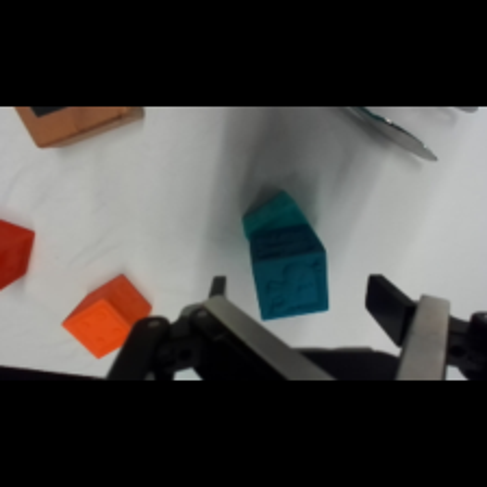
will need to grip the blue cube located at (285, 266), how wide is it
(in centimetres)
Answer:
About 5.1 centimetres
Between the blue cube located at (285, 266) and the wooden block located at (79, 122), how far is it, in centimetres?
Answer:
About 20.3 centimetres
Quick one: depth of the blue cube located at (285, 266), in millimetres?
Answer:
About 192 millimetres
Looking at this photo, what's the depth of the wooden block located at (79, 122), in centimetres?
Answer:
About 21.5 centimetres
